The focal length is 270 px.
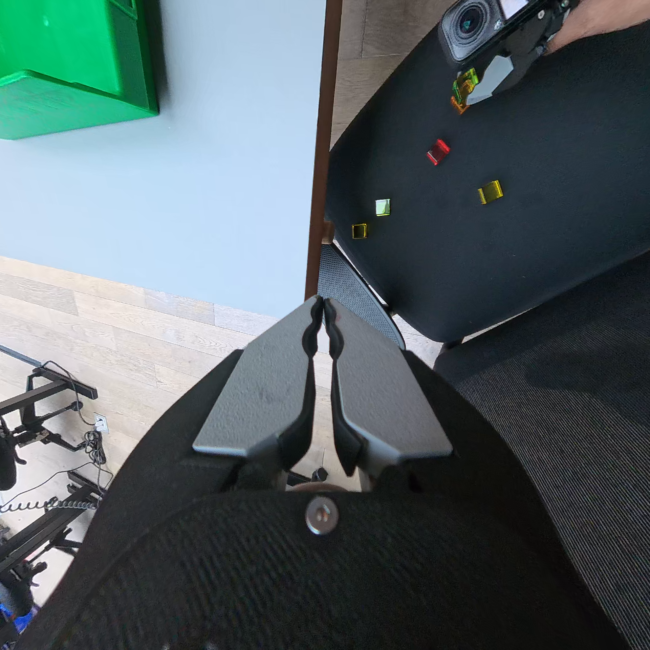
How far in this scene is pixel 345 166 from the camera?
49.7cm

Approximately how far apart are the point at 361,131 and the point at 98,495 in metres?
3.23

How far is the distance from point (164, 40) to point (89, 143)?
5.76 inches

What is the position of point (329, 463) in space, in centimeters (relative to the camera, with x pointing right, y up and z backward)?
(2.4, -68.2, -134.5)

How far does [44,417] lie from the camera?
6.406ft

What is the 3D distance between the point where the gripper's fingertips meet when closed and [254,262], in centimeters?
14.8

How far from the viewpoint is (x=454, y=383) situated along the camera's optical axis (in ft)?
1.41

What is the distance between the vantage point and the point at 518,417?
311mm

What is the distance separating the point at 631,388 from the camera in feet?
0.85

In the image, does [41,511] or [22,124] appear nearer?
[22,124]

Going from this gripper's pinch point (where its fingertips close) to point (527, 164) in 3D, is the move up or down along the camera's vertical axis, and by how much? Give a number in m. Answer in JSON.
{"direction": "up", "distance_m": 0.231}

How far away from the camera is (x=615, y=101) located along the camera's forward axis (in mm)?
364

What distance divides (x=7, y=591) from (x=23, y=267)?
2481mm

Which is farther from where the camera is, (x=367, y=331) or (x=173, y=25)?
(x=173, y=25)

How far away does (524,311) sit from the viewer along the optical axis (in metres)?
0.51

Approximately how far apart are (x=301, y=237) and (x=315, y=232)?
0.02 m

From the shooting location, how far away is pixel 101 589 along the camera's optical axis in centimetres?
4.1

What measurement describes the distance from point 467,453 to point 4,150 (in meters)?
0.61

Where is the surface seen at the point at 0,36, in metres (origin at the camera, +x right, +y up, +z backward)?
(-0.362, 0.323, -0.305)

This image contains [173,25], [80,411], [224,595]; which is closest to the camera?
[224,595]

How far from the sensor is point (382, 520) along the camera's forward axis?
1.93 inches

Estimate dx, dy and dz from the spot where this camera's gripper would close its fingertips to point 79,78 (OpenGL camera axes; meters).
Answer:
(-0.254, 0.241, -0.130)

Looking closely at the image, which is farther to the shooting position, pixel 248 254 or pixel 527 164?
pixel 527 164

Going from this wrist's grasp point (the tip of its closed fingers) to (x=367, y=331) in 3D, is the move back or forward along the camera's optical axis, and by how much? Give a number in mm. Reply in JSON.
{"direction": "back", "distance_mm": 47}

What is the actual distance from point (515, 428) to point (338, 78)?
1060mm

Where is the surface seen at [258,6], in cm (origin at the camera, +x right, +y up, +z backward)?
(-5.1, 24.3, -20.8)

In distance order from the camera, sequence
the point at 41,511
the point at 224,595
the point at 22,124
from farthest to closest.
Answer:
the point at 41,511 > the point at 22,124 > the point at 224,595
